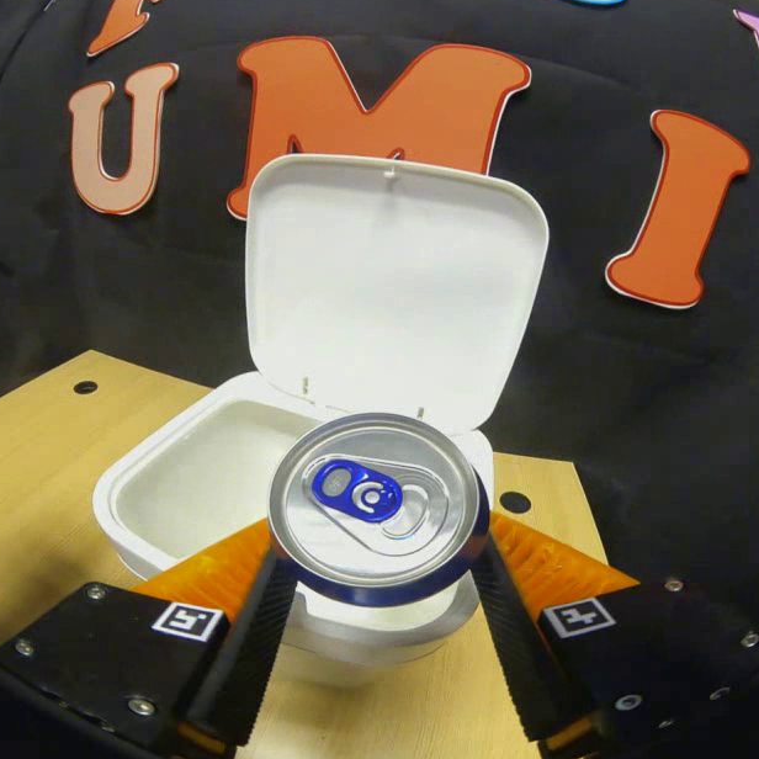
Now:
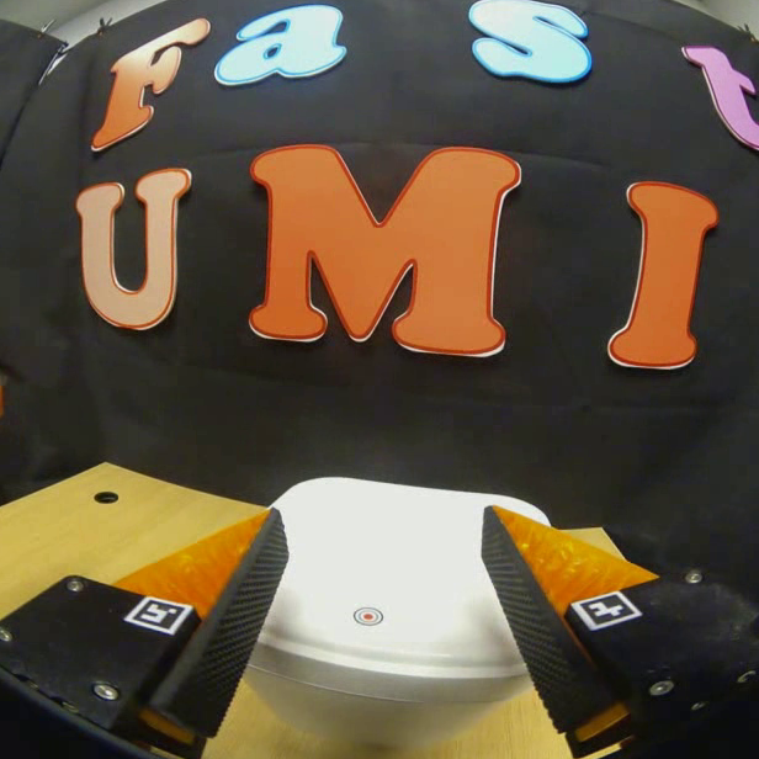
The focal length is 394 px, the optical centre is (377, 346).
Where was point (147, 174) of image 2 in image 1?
[136, 71]
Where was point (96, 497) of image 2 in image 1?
[77, 387]
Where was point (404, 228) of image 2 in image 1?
[393, 117]
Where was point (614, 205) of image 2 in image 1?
[634, 126]
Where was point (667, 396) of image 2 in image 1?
[662, 336]
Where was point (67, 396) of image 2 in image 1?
[56, 290]
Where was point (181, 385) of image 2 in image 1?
[162, 273]
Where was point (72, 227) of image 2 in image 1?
[63, 125]
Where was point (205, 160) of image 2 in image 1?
[193, 55]
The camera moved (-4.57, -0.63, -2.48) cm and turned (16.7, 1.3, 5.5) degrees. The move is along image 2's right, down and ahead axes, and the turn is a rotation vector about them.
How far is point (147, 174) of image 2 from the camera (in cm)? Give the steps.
In image 1: (136, 71)
Lens distortion: too large to triangulate
Estimated depth ≈ 52.9 cm
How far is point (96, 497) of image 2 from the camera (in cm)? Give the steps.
In image 1: (77, 387)
Lens distortion: too large to triangulate
Estimated depth ≈ 56.2 cm
